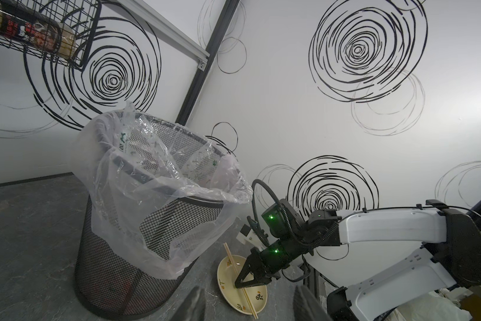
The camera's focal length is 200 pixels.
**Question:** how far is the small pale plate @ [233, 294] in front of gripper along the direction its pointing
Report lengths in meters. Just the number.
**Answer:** 0.253

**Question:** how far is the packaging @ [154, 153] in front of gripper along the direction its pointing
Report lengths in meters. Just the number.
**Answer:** 0.289

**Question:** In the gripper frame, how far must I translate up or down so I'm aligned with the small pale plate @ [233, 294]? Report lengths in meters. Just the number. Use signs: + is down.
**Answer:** 0.368

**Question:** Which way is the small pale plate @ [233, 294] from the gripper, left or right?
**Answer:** left

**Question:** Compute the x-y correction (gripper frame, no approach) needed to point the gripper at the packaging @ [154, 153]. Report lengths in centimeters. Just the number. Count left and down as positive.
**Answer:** (17.4, 3.8)

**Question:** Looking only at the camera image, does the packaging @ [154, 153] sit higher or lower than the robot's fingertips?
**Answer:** higher

